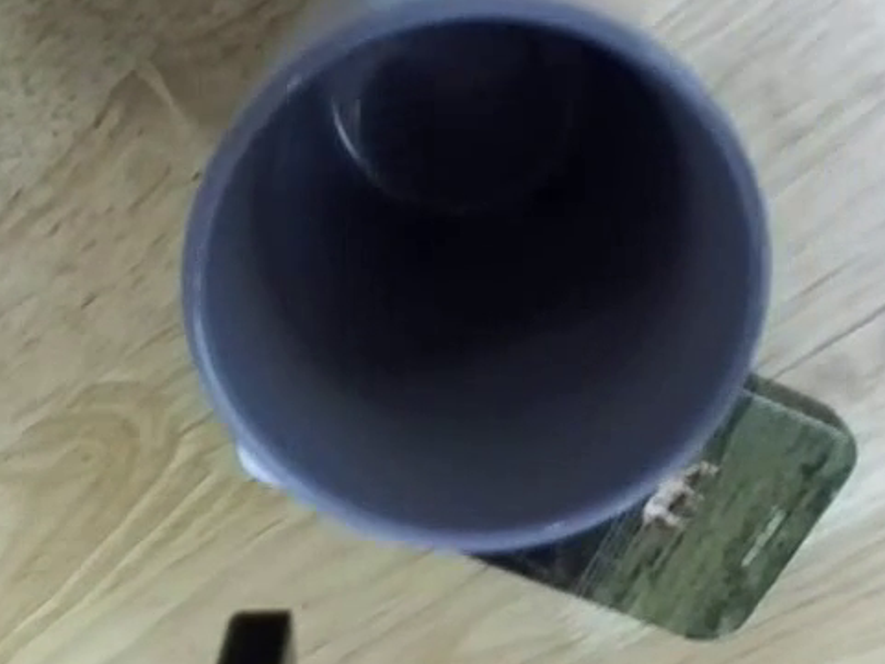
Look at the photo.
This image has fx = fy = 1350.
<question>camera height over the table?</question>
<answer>30.7 cm</answer>
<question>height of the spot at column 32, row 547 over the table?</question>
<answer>0.0 cm</answer>
